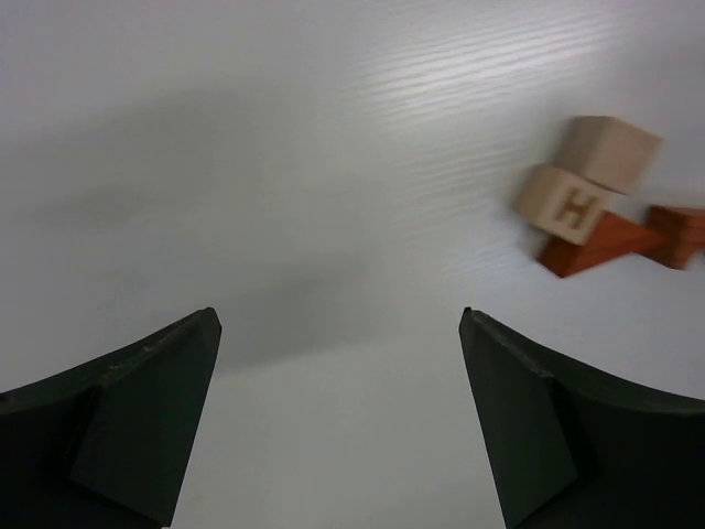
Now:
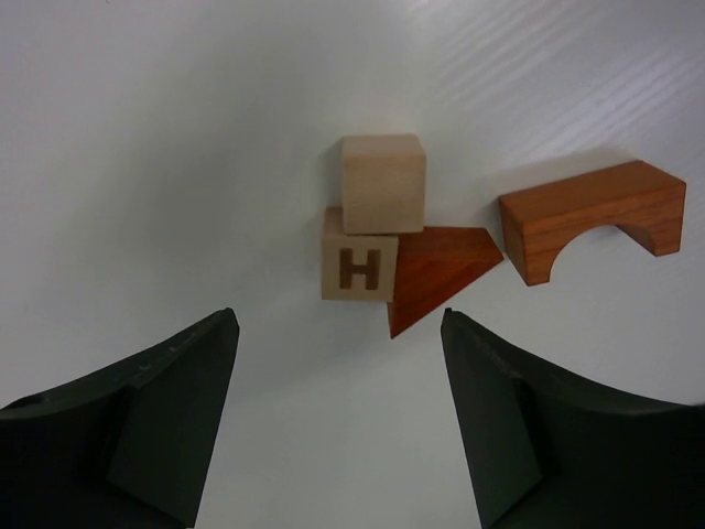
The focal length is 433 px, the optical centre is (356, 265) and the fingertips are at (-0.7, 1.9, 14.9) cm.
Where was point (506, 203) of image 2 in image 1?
[662, 208]
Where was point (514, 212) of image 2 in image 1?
[677, 211]
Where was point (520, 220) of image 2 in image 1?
[685, 216]
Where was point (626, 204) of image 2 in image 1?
out of view
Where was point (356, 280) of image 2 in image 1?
[568, 217]
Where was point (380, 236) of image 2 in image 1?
[602, 188]
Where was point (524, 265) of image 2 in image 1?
[675, 250]
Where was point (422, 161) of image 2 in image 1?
[656, 142]
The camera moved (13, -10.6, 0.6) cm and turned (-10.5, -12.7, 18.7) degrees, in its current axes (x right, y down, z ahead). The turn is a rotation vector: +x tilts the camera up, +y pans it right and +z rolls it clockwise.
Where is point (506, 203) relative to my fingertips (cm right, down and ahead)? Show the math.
In image 1: (662, 208)
Lens distortion: small
Without the rotation = (662, 208) rotated by (10.5, 12.7, -18.7) degrees = (803, -42)
Shift in x = 803 - 506 = 297 px
Pixels from centre = 803 - 356 = 447 px
Depth = (focal length * move right - pixels from centre * move ahead) / shift = (433 * 13 - 447 * 0.6) / 297 = (5629 - 268.2) / 297 = 5360.8 / 297 = 18.0 cm
Right of the camera = (x - centre x) * depth / focal length = (506 - 356) * 18.0 / 433 = 6.2 cm
Down from the camera = (y - centre y) * depth / focal length = (203 - 265) * 18.0 / 433 = -2.6 cm
Offset = (right, down, depth) - fingertips = (6.2, -2.6, 18.0) - (-0.7, 1.9, 14.9) = (6.9, -4.5, 3.1) cm
Would the fingertips close on that exact spot? no
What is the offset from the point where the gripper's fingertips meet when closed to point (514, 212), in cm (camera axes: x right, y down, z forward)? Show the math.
In image 1: (677, 211)
Lens distortion: small
Without the rotation = (677, 211) rotated by (10.5, 12.7, -18.7) degrees = (827, -47)
Shift in x = 827 - 514 = 313 px
Pixels from centre = 827 - 356 = 471 px
Depth = (focal length * move right - pixels from centre * move ahead) / shift = (433 * 13 - 471 * 0.6) / 313 = (5629 - 282.6) / 313 = 5346.4 / 313 = 17.1 cm
Right of the camera = (x - centre x) * depth / focal length = (514 - 356) * 17.1 / 433 = 6.2 cm
Down from the camera = (y - centre y) * depth / focal length = (212 - 265) * 17.1 / 433 = -2.1 cm
Offset = (right, down, depth) - fingertips = (6.2, -2.1, 17.1) - (-0.7, 1.9, 14.9) = (6.9, -4.0, 2.2) cm
Would the fingertips close on that exact spot? no
